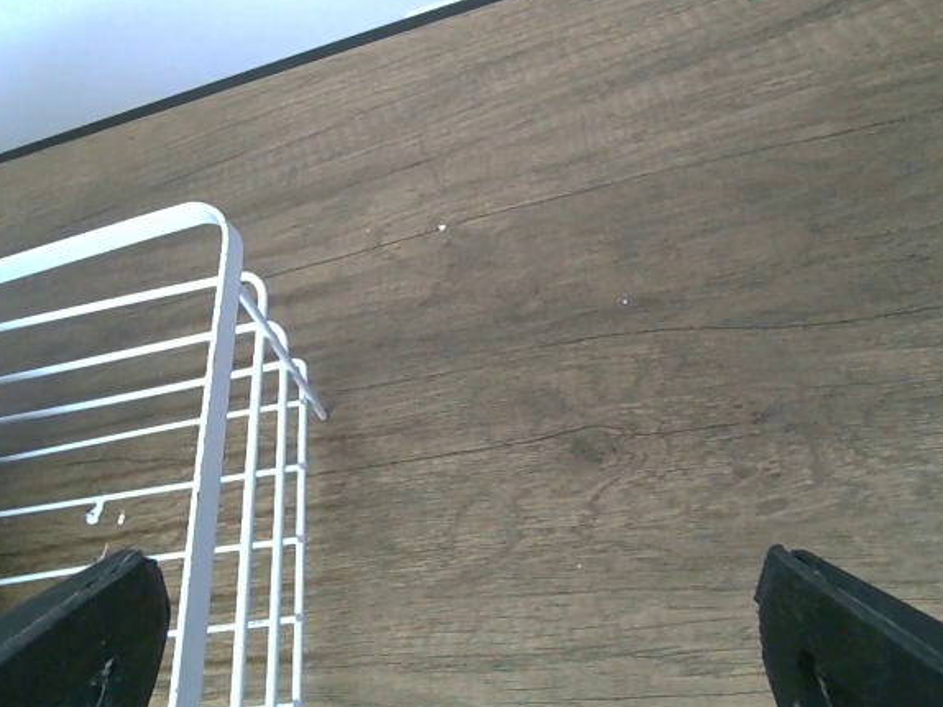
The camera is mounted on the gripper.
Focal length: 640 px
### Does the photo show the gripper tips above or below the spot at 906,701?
above

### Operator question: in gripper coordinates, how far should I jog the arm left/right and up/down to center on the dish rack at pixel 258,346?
2.9 inches to the left, 1.0 inches down

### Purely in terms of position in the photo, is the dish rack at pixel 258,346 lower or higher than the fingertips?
higher

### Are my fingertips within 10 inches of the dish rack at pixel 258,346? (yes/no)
yes

